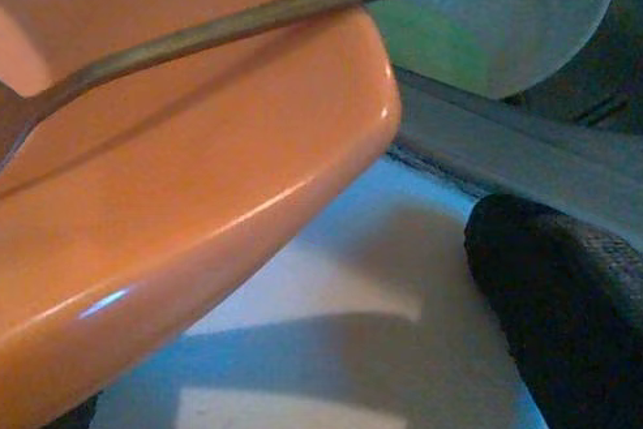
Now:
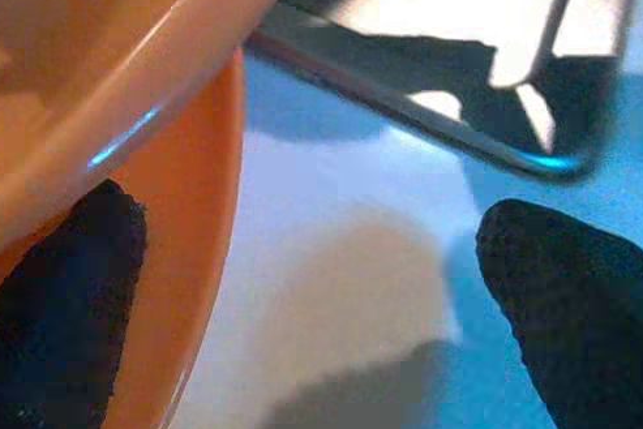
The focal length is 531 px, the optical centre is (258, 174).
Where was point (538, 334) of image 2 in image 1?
on the gripper
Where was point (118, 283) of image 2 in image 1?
on the gripper
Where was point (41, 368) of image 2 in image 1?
on the gripper
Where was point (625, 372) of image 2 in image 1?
on the gripper
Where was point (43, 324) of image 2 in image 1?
on the gripper
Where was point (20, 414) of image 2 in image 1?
on the gripper
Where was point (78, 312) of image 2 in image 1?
on the gripper
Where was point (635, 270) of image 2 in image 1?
on the gripper
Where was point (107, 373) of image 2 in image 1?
on the gripper
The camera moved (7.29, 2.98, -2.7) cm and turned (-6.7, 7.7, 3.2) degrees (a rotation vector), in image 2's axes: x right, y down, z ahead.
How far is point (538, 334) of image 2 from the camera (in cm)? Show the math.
Same point in image 1: it moves with the camera, so can't triangulate
Estimated depth ≈ 8.0 cm
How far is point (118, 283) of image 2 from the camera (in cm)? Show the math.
Same point in image 1: it moves with the camera, so can't triangulate
Estimated depth ≈ 8.1 cm
